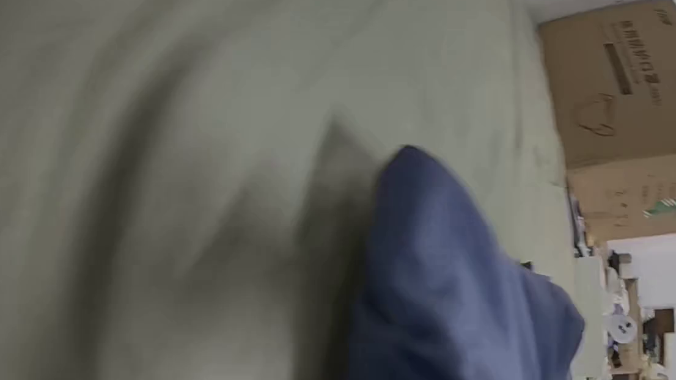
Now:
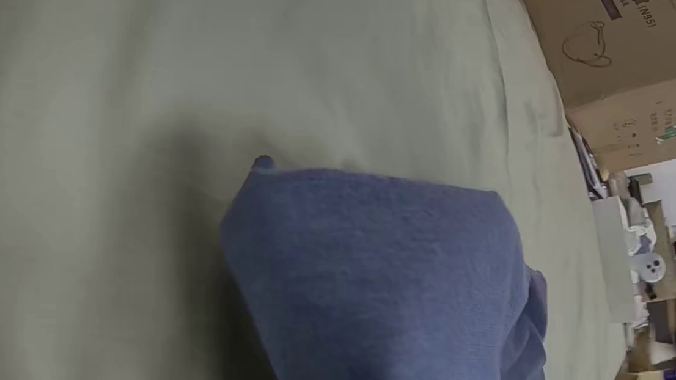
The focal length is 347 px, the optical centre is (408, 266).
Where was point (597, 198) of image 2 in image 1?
[580, 256]
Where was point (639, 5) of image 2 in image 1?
[650, 84]
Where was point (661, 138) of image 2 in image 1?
[649, 213]
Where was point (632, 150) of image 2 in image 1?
[619, 220]
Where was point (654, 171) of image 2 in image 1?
[635, 251]
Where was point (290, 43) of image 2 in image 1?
[381, 16]
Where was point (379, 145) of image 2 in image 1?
[429, 119]
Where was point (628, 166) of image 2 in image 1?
[613, 236]
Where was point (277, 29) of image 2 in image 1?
[374, 1]
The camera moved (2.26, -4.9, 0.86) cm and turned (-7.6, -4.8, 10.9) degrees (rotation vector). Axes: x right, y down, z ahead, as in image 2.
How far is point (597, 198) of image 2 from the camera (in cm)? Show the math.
Match in image 1: (580, 256)
Lens distortion: too large to triangulate
Depth by eye ≈ 70.1 cm
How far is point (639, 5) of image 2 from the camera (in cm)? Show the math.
Match in image 1: (650, 84)
Lens distortion: too large to triangulate
Depth by eye ≈ 53.5 cm
